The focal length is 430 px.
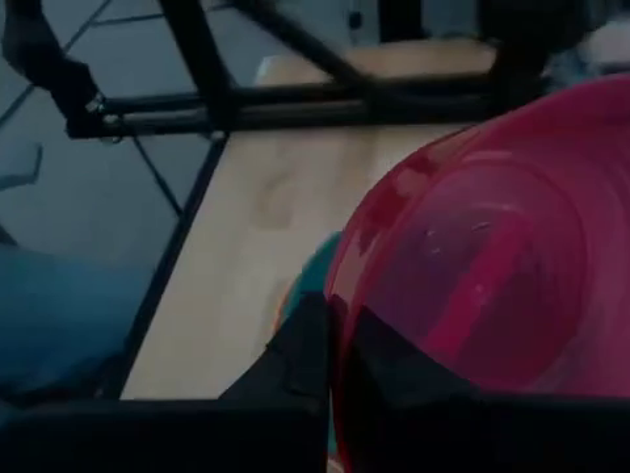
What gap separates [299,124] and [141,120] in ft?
0.811

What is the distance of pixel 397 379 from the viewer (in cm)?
6.4

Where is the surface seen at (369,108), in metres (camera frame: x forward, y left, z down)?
(0.544, -0.068, -0.161)

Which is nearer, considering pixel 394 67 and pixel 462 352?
pixel 462 352

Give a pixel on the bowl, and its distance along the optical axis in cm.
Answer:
[416,292], 13.6 cm

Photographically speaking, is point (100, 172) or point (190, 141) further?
point (100, 172)

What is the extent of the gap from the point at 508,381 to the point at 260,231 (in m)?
0.355

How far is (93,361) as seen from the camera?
1.951 feet

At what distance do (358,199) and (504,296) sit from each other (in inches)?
13.46

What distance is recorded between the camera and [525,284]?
145 mm

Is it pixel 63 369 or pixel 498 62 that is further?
pixel 63 369

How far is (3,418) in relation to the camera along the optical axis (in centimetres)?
53.9

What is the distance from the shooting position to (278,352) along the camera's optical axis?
0.235 feet

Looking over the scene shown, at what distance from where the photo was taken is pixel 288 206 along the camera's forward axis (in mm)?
491

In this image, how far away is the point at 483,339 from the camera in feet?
0.475

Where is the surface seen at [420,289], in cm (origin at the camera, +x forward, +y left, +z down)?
(13.6, -3.3, 1.7)

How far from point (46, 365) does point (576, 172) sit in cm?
67.8

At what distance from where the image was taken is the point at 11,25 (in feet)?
1.696
